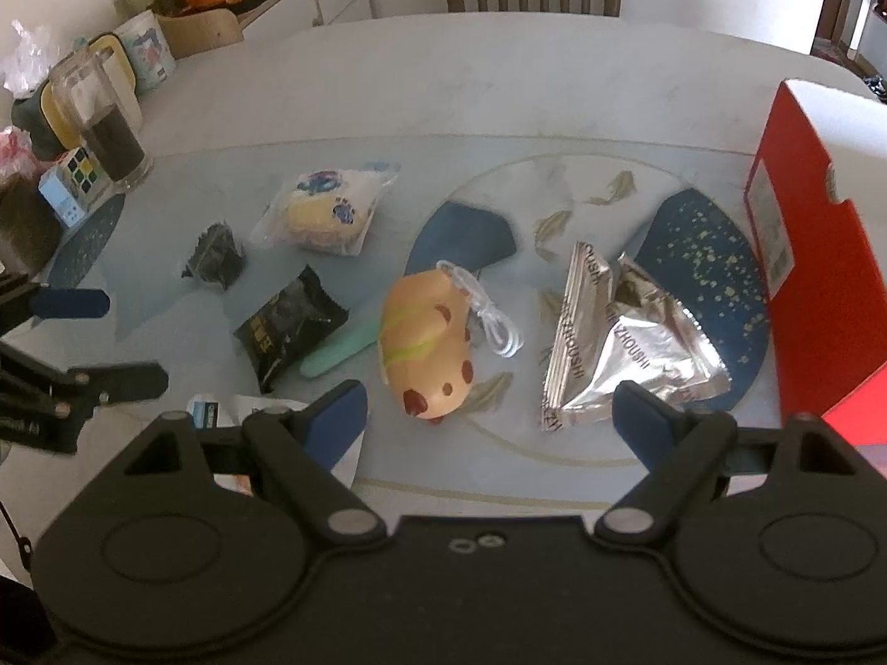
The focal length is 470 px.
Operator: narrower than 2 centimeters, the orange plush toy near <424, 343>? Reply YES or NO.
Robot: NO
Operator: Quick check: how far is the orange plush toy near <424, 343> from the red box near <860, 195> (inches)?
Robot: 14.4 inches
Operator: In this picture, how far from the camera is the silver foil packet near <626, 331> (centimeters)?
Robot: 22.5 centimeters
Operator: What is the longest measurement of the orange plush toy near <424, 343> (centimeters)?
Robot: 7.7 centimeters
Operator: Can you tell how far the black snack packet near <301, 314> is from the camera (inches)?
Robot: 10.2 inches
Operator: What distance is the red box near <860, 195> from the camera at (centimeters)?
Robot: 29.9 centimeters
